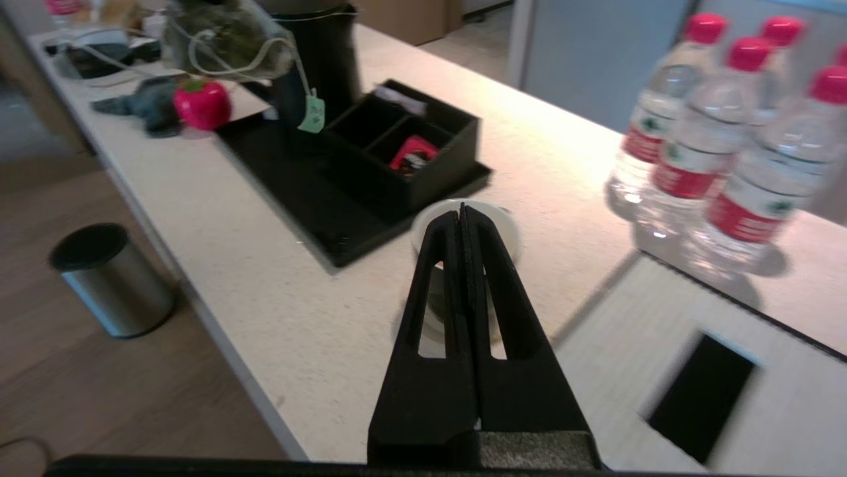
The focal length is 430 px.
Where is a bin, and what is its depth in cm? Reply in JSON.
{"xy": [111, 279], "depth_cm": 128.8}
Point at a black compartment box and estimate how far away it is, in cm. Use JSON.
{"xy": [423, 175], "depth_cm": 47.5}
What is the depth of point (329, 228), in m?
0.502
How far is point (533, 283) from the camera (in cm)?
43.9
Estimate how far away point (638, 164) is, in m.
0.488
